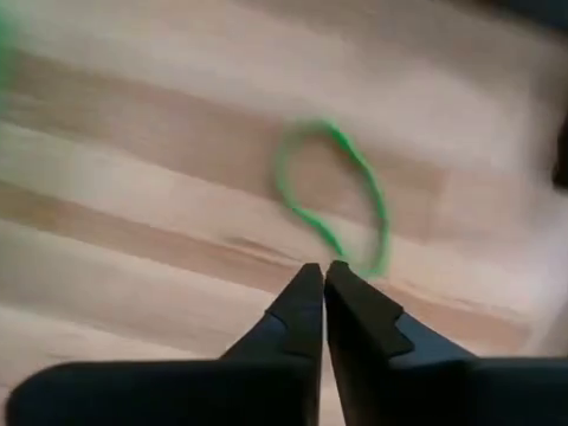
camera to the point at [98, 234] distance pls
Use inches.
6.9 in

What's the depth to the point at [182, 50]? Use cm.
15.4 cm

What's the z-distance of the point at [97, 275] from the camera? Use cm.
18.1 cm

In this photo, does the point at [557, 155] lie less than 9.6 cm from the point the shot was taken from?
no

